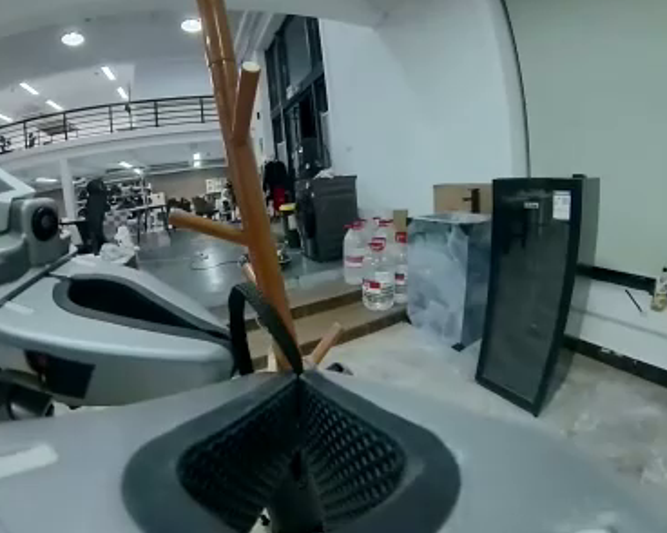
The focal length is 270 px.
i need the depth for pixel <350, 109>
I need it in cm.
approximately 280.3 cm
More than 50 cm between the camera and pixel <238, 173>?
no
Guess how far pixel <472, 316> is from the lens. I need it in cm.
approximately 159.6 cm
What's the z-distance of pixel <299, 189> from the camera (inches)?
approximately 106.2 in
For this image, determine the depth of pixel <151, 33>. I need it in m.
approximately 3.638 m
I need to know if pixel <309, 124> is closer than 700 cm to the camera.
yes
